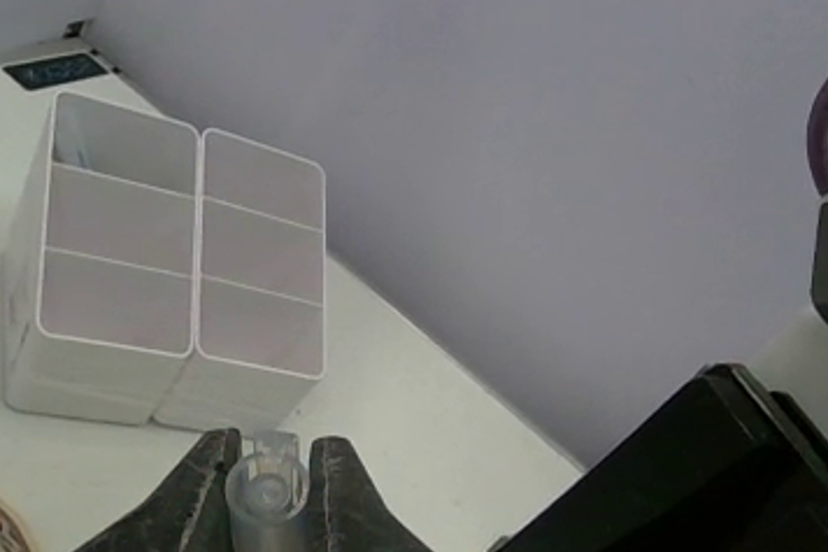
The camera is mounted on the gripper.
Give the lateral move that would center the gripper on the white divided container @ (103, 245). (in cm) Left by 12.5 cm.
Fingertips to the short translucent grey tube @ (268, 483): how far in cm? 2.5 cm.
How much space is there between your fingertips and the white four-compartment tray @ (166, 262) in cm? 44.6 cm.
